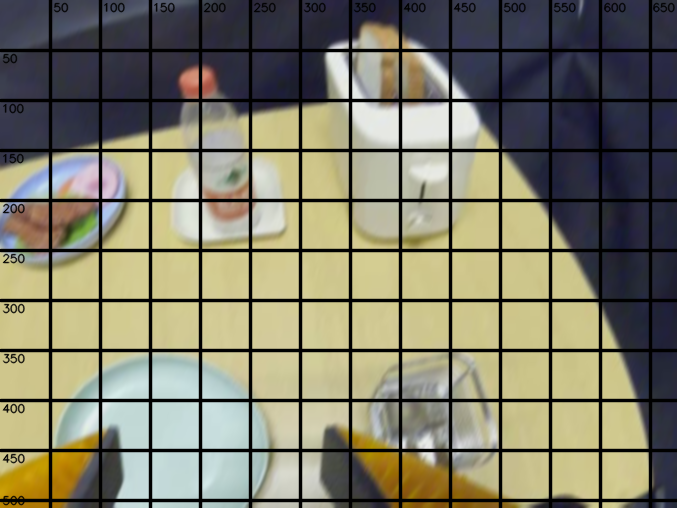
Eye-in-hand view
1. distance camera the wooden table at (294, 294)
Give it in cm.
It's roughly 46.6 centimeters from the lens.
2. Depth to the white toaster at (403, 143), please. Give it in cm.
It's 38.4 centimeters away.
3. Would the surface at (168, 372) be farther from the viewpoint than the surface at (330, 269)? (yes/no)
No.
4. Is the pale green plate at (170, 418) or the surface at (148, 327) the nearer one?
That would be the pale green plate at (170, 418).
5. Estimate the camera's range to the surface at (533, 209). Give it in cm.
That's 54.9 centimeters.
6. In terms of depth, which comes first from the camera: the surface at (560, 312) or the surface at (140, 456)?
Closer: the surface at (140, 456)
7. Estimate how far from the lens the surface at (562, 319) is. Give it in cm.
Looks like 44.2 centimeters.
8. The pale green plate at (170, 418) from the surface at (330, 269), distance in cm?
My estimate is 24.4 centimeters.
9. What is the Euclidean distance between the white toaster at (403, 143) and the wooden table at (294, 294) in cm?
Straight line: 20.9 centimeters.
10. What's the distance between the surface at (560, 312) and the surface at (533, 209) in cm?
It comes to 17.1 centimeters.
